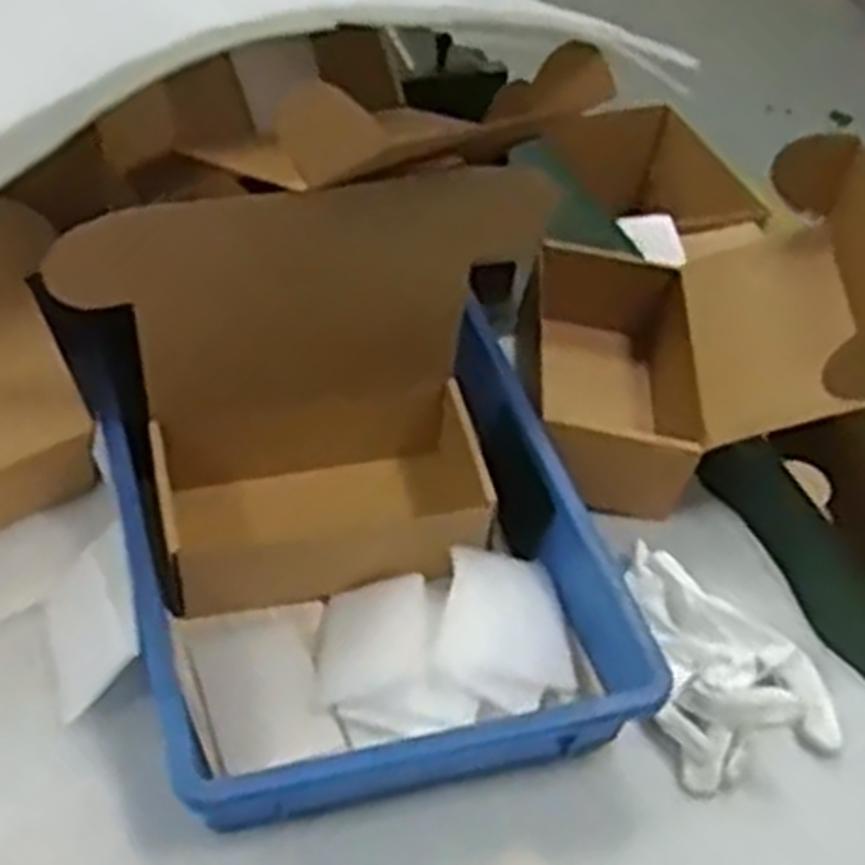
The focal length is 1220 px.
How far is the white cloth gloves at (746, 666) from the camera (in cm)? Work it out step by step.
Endpoints: (637, 539), (722, 787)
Physical size ≈ 14.3 cm
Size in the image = √((722 - 637)² + (787 - 539)²) = 262 px
Depth = focal length · physical size / size in the image = 1220 · 14.3 / 262 = 66.6 cm
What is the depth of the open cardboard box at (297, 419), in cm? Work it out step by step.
Endpoints: (48, 252), (533, 249)
Physical size ≈ 25.8 cm
Size in the image = √((533 - 48)² + (252 - 249)²) = 485 px
Depth = focal length · physical size / size in the image = 1220 · 25.8 / 485 = 64.9 cm
